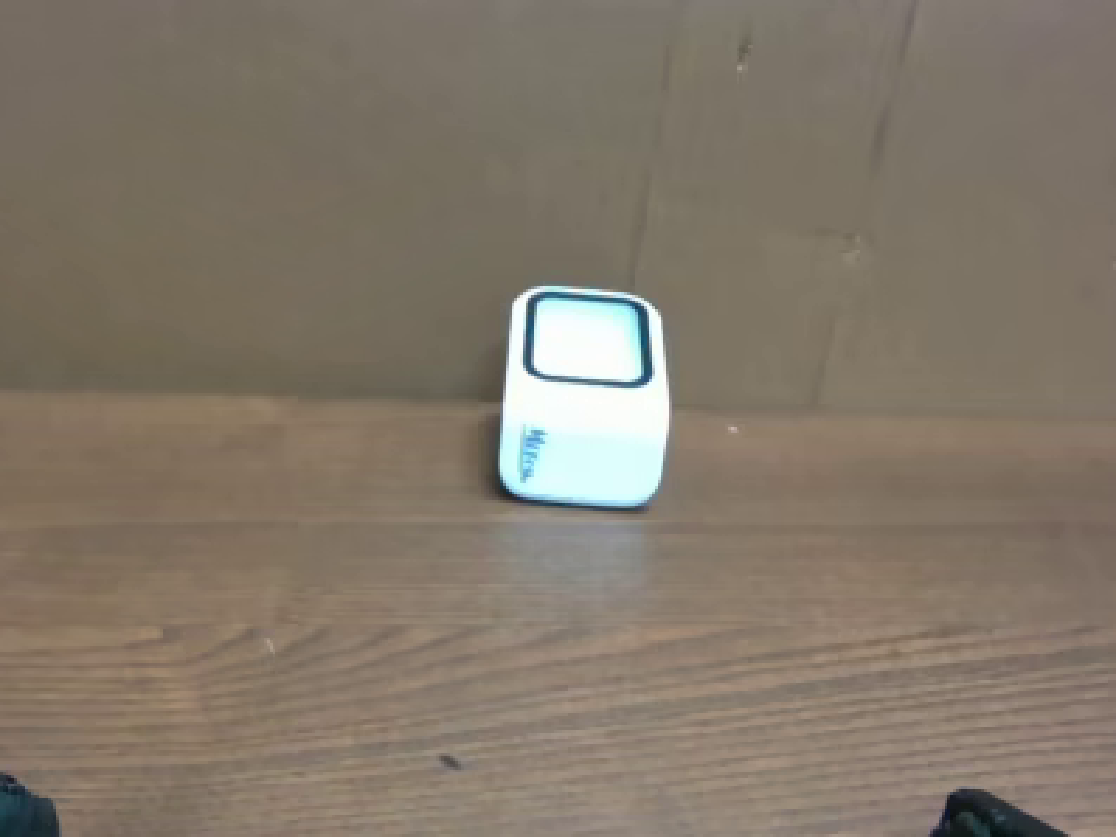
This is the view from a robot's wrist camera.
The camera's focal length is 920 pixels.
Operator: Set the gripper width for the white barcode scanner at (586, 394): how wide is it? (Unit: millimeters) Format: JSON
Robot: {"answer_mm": 86}
